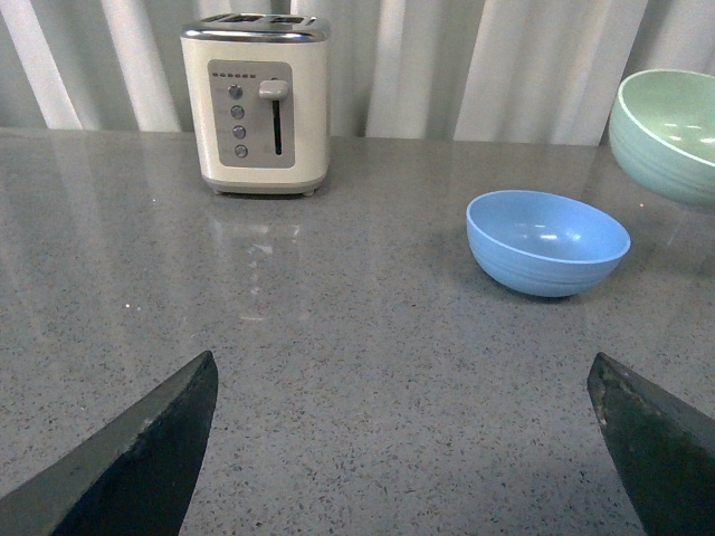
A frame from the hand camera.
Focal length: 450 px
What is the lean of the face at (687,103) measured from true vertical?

8 deg

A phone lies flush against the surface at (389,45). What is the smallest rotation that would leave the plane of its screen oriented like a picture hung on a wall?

5 deg

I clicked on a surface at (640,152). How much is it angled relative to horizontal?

72 deg

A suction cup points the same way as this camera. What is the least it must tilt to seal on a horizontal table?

58 deg

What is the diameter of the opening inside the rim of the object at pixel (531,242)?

0.125 m

